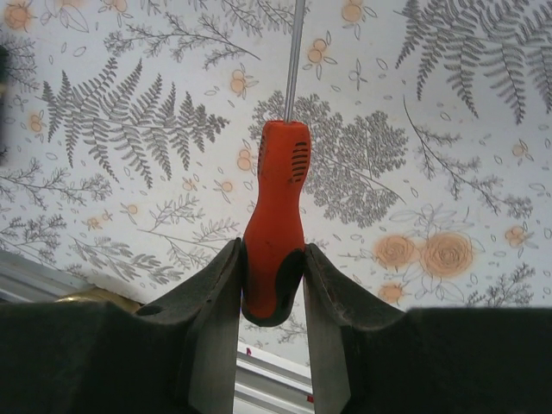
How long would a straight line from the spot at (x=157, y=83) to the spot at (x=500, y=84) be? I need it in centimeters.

25.2

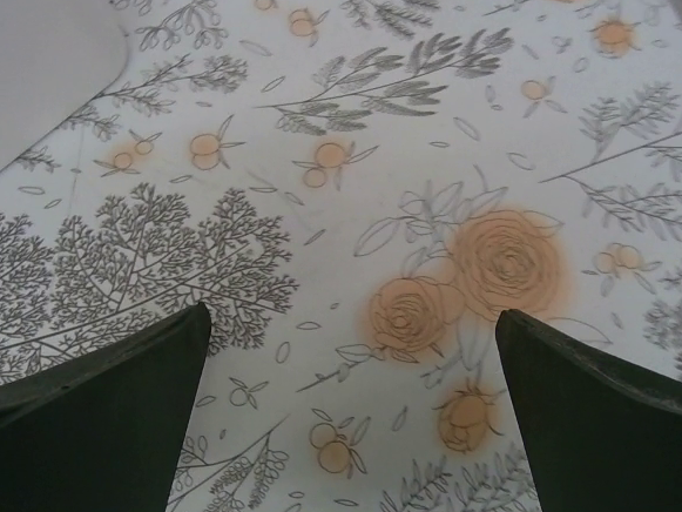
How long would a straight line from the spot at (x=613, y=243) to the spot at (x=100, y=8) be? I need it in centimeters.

20.3

